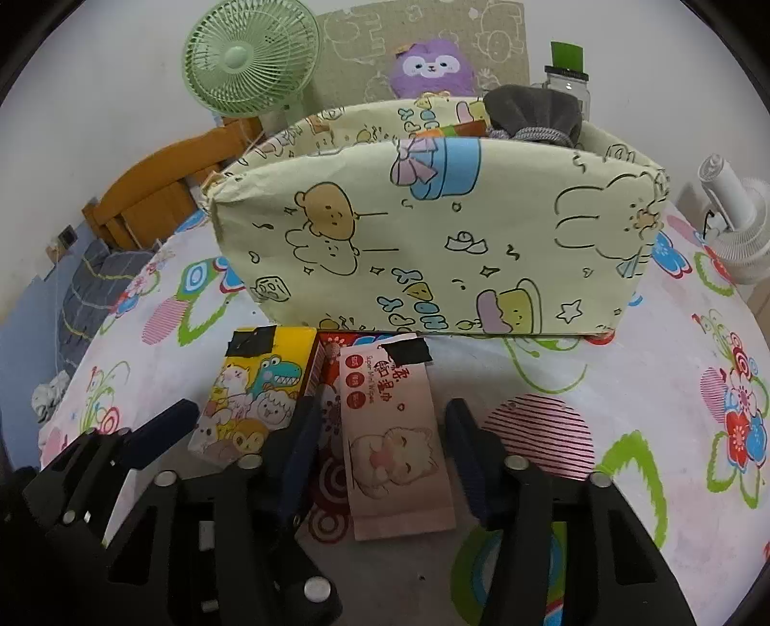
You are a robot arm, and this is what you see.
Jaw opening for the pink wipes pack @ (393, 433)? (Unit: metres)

0.039

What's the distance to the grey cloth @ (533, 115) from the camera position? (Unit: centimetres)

11.1

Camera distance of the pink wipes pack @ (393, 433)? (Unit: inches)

4.5

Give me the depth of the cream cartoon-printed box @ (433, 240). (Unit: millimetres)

104

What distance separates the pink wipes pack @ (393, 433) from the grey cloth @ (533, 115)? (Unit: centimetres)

17.3

